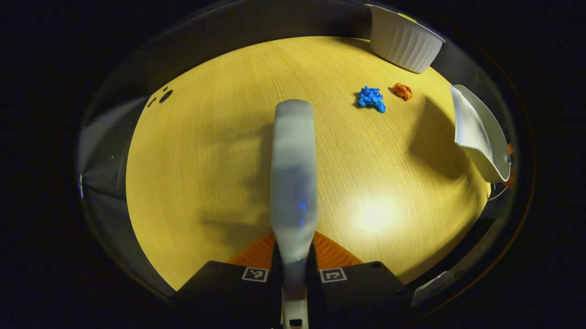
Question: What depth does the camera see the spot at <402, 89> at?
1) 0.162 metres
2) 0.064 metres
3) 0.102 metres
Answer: 1

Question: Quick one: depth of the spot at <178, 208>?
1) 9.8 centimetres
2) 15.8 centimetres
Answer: 2

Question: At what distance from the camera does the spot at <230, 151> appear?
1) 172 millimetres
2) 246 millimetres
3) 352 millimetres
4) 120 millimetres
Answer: 1

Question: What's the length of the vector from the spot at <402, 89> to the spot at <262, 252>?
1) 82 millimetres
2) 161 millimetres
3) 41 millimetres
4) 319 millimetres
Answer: 4

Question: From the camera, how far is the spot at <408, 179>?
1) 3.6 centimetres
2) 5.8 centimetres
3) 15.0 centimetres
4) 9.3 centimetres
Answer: 3

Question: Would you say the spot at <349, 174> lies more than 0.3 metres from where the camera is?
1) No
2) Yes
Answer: 1

